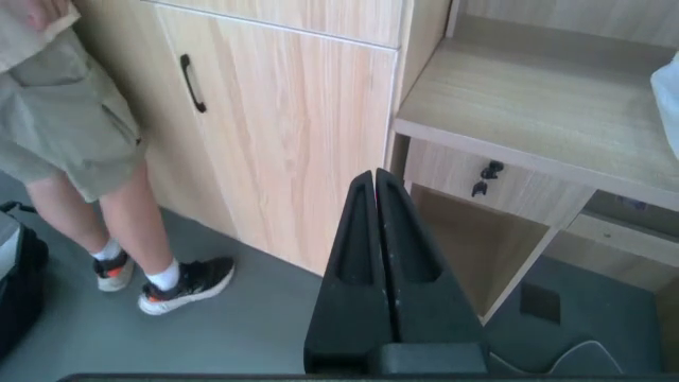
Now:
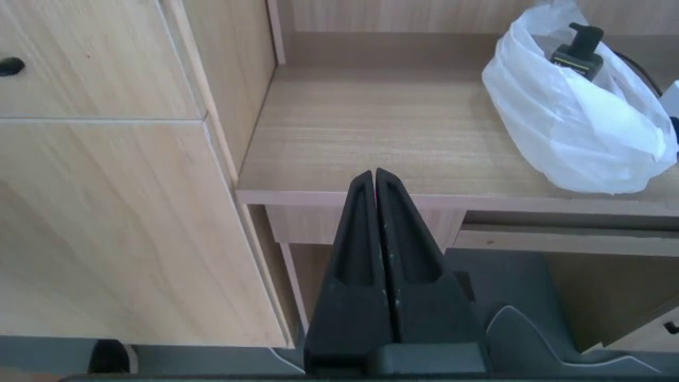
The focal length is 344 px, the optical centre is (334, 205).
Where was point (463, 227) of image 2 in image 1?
[584, 210]
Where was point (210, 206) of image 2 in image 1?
[368, 128]
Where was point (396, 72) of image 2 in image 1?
[555, 63]
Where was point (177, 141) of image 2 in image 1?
[370, 64]
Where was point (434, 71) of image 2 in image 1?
[595, 69]
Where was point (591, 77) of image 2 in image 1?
out of view
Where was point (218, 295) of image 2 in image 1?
[335, 217]
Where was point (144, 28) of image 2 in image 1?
out of view
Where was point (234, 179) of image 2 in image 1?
[395, 110]
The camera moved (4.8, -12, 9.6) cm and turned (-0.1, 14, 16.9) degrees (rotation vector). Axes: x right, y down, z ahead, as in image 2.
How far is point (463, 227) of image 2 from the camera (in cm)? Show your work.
In image 1: (584, 210)
Lens distortion: small
With the camera's turn undone = (584, 210) rotated by (0.1, -14, -16.9) degrees = (466, 156)
Parallax in y = 156 - 227 = -71 px
Pixels from centre = 156 - 205 = -49 px
Depth = (focal length × move down - pixels from centre × move ahead) / parallax = (344 × (-12) - (-49) × 9.6) / (-71) = (-4128 - (-470.4)) / (-71) = -3657.6 / (-71) = 51.5 cm
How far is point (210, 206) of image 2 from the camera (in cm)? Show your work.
In image 1: (368, 128)
Lens distortion: small
With the camera's turn undone = (368, 128) rotated by (0.1, -14, -16.9) degrees = (260, 132)
Parallax in y = 132 - 206 = -74 px
Pixels from centre = 132 - 205 = -73 px
Depth = (focal length × move down - pixels from centre × move ahead) / parallax = (344 × (-12) - (-73) × 9.6) / (-74) = (-4128 - (-700.8)) / (-74) = -3427.2 / (-74) = 46.3 cm
